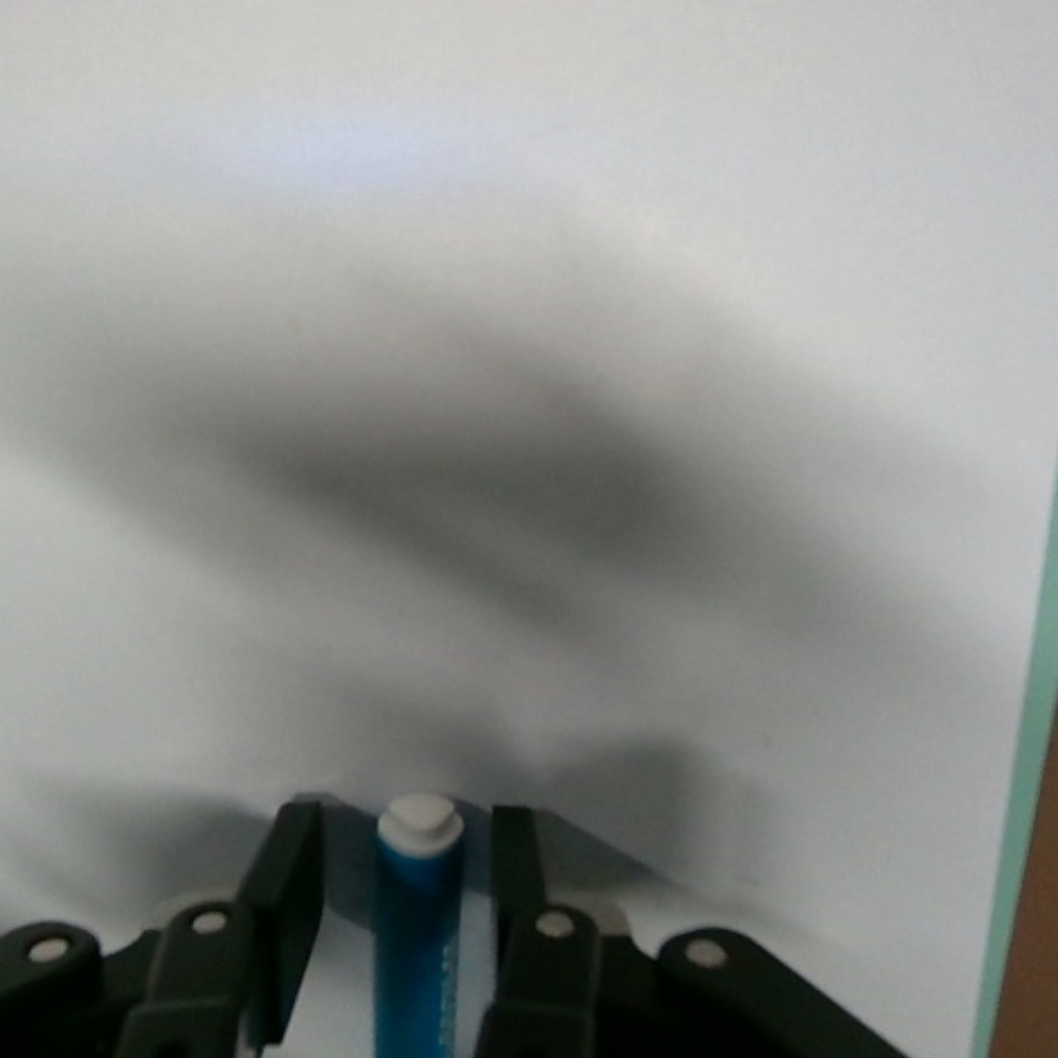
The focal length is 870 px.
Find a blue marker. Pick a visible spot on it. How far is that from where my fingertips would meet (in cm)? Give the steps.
Where the fingertips would meet: pixel (411, 861), depth ≈ 16.4 cm
Blue marker: pixel (417, 946), depth ≈ 15.3 cm
Forward = object depth - fingertip depth = 15.3 - 16.4 = -1.1 cm
Right of the fingertips ≈ 0.2 cm
Down from the fingertips ≈ 1.1 cm
Distance = √(forward² + right² + down²) = √((-1.1)² + 0.2² + 1.1²) = 1.6 cm
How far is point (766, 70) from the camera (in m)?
0.130
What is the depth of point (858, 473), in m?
0.143
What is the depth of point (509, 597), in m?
0.152
